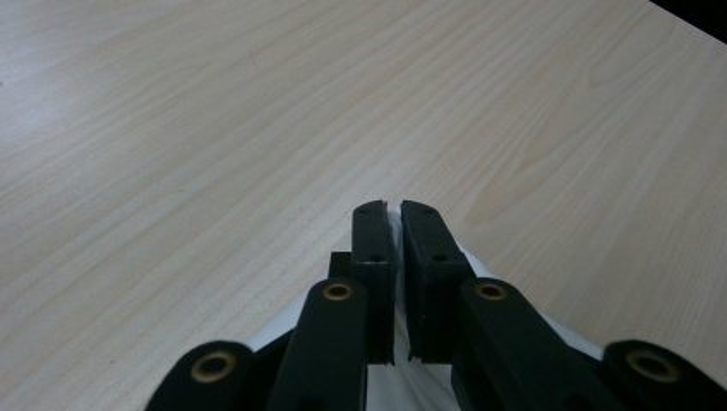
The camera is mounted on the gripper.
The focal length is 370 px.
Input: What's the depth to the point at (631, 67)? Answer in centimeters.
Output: 26.4 cm
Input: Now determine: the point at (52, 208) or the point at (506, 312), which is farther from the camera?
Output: the point at (52, 208)
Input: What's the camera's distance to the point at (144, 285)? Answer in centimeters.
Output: 16.1 cm
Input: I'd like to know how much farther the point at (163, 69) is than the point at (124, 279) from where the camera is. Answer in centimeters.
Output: 5.3 cm
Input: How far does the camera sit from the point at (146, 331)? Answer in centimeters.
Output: 15.3 cm
